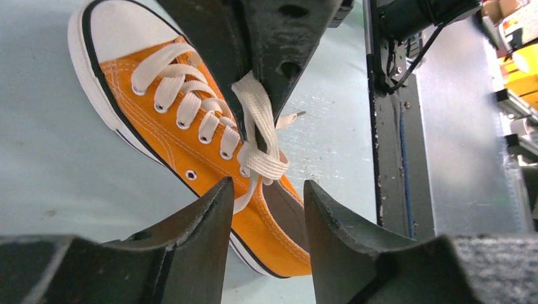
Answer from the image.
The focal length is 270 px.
Tell me if the shoe @ (150, 87) is on the right or left side of the gripper as shown in the photo.
Left

State whether the fingertips appear to the right or left of the white toe cap @ (127, 30) in the image.
Right

With respect to the picture, does the shoe @ (150, 87) head down or up to reach the white toe cap @ (127, 30)?
Up

Does 10 cm of forward motion overshoot the shoe @ (150, 87), in terms of where the gripper's fingertips end up? (Y/N)
Y

